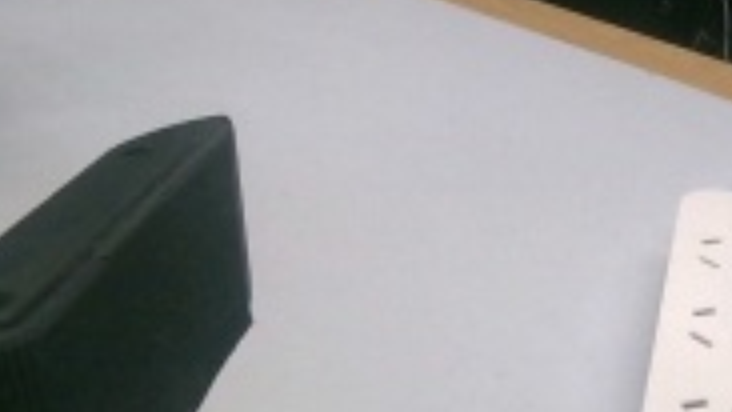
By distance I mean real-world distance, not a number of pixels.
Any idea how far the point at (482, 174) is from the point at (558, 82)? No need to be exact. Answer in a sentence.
Going straight from the point at (482, 174) to the point at (558, 82) covers 12 cm.

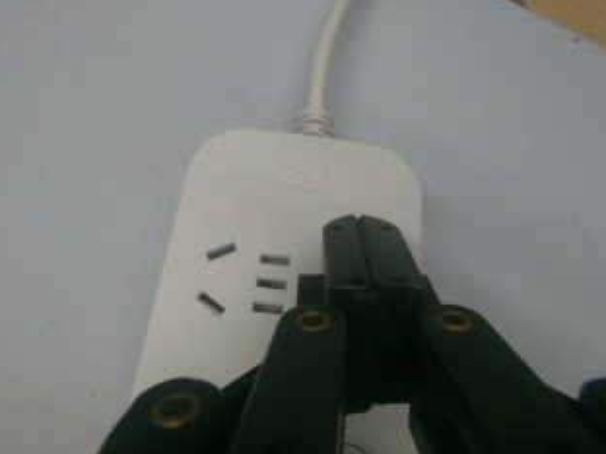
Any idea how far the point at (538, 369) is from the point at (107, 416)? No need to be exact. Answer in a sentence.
Going straight from the point at (538, 369) to the point at (107, 416) covers 14 cm.

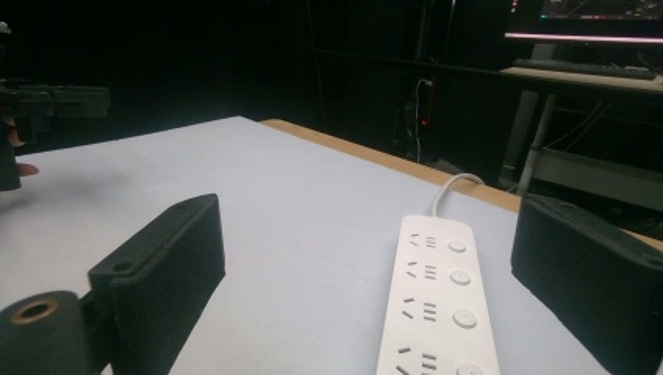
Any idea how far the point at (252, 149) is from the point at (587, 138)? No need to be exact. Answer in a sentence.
Going straight from the point at (252, 149) to the point at (587, 138) covers 180 cm.

